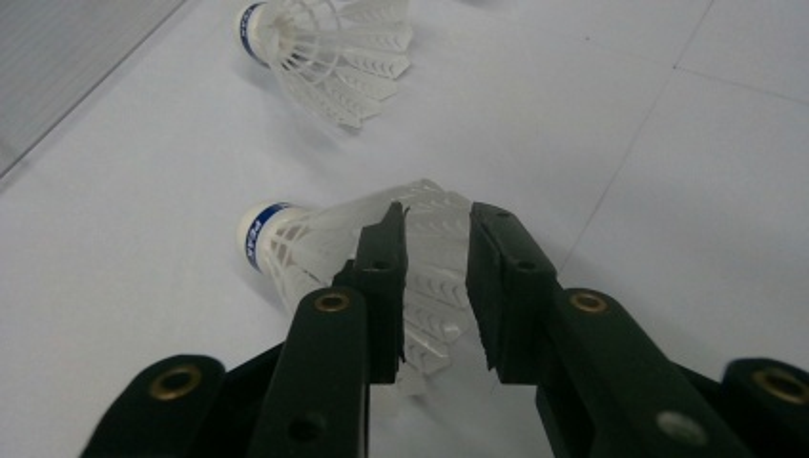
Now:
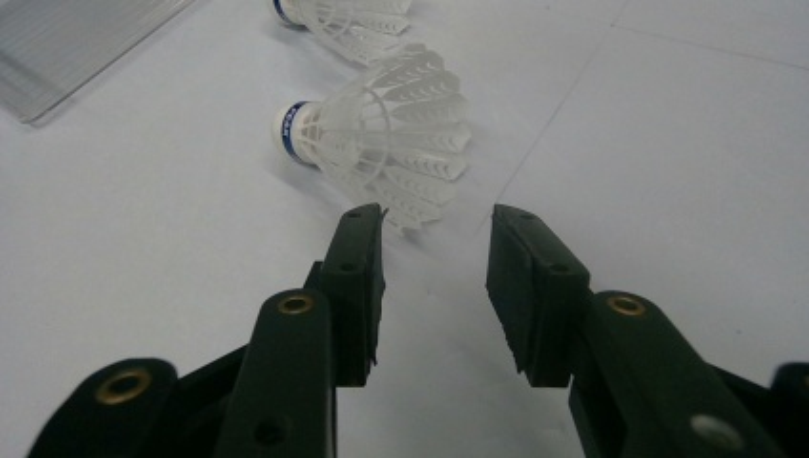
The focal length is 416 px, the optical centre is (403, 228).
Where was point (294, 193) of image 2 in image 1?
[271, 311]
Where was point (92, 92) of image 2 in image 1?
[47, 153]
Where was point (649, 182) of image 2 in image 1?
[726, 321]
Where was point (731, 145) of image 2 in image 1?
out of view
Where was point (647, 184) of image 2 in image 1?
[723, 324]
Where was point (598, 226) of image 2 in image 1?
hidden
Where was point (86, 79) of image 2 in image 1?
[40, 135]
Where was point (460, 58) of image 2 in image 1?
[474, 116]
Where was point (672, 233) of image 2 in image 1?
hidden
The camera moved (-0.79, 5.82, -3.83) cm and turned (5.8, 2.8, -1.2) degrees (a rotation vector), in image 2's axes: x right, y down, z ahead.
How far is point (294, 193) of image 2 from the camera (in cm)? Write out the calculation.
In image 1: (271, 311)
Lens distortion: small
With the camera's turn undone = (271, 311) rotated by (-5.8, -2.8, 1.2) degrees = (242, 355)
Parallax in y = 355 - 193 = 162 px
Pixels from centre = 355 - 228 = 127 px
Depth = (focal length · move down - pixels from centre · move ahead) / parallax = (416 · 5.82 - 127 · (-3.83)) / 162 = (2421.12 - (-486.41)) / 162 = 2907.53 / 162 = 17.9 cm
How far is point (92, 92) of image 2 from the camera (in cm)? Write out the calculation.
In image 1: (47, 153)
Lens distortion: small
With the camera's turn undone = (47, 153) rotated by (-5.8, -2.8, 1.2) degrees = (17, 186)
Parallax in y = 186 - 92 = 94 px
Pixels from centre = 186 - 228 = -42 px
Depth = (focal length · move down - pixels from centre · move ahead) / parallax = (416 · 5.82 - (-42) · (-3.83)) / 94 = (2421.12 - 160.86) / 94 = 2260.26 / 94 = 24.0 cm
